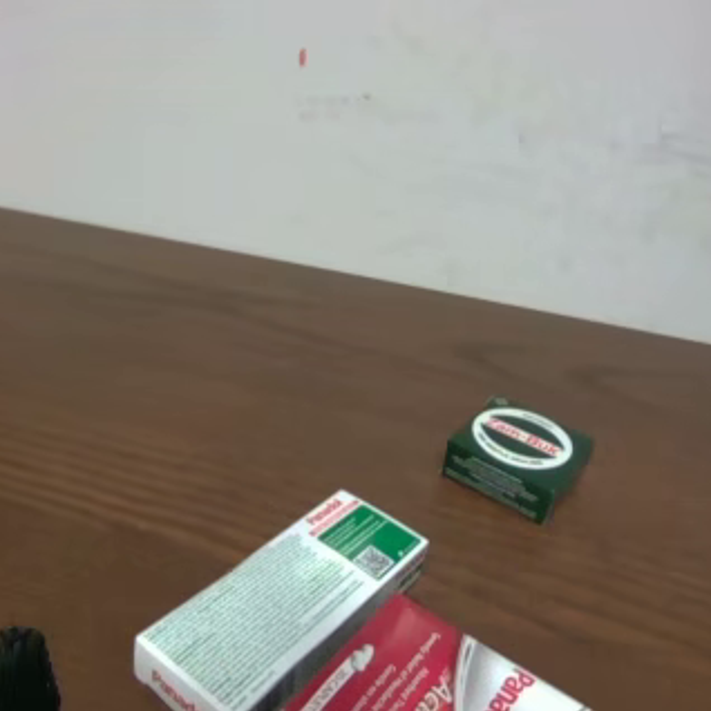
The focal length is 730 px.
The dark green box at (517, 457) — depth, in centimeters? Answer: 38 centimeters.
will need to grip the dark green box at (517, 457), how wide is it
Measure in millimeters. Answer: 64 millimeters.
